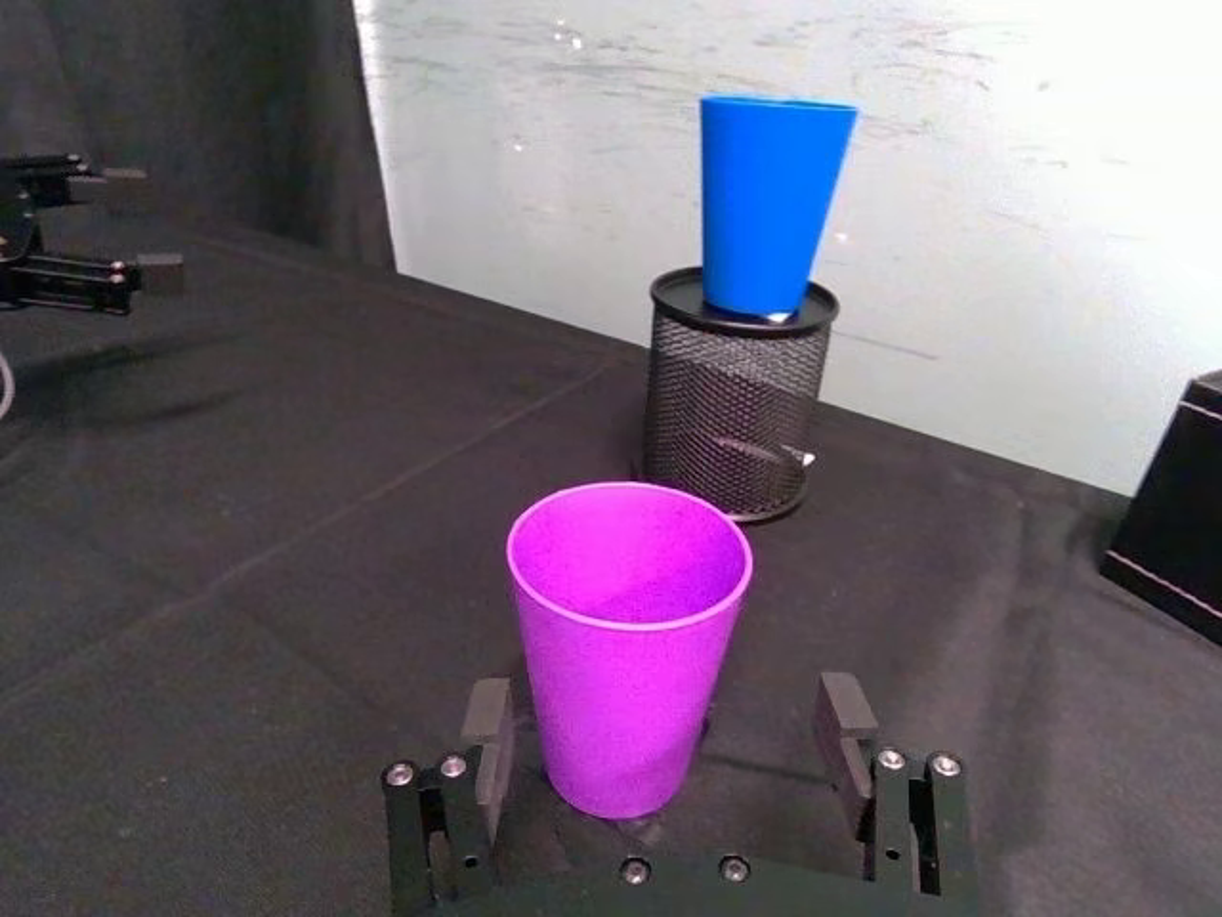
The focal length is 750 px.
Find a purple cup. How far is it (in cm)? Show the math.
Position in the image: (631, 572)
Edges: (616, 483), (673, 795)
Size in pixels = sqrt((673 - 616)^2 + (795 - 483)^2) = 317 px
Physical size ≈ 9.2 cm
Distance = focal length * physical size / size in pixels = 750 * 9.2 / 317 = 21.8 cm
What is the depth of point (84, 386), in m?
0.44
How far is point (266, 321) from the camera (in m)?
0.55
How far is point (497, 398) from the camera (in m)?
0.46
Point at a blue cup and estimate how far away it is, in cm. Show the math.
Position in the image: (774, 151)
Edges: (764, 313), (779, 100)
Size in pixels = sqrt((779 - 764)^2 + (313 - 100)^2) = 214 px
Physical size ≈ 8.3 cm
Distance = focal length * physical size / size in pixels = 750 * 8.3 / 214 = 29.1 cm
